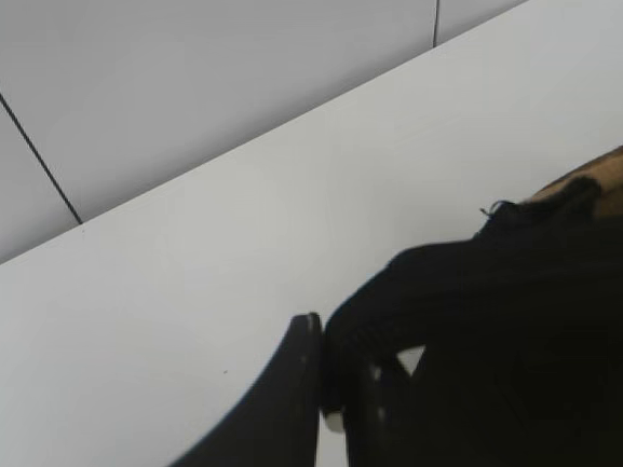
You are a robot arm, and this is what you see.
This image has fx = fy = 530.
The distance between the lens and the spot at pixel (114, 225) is 41.1 centimetres.
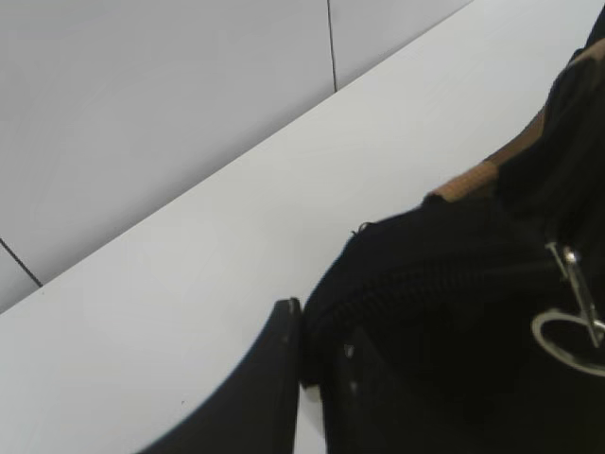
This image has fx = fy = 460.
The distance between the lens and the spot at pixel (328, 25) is 54.2 centimetres.
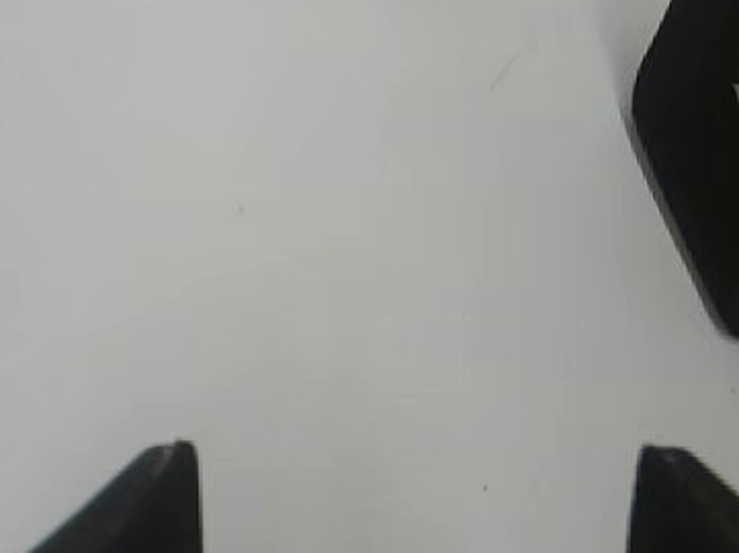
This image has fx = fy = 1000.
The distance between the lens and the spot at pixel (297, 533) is 39.1 centimetres.
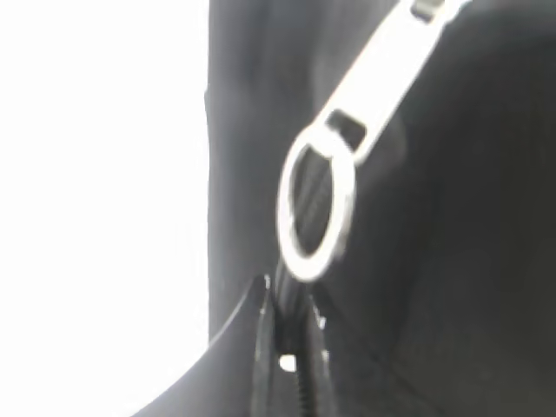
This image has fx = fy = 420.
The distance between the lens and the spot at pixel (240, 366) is 7.5 centimetres.
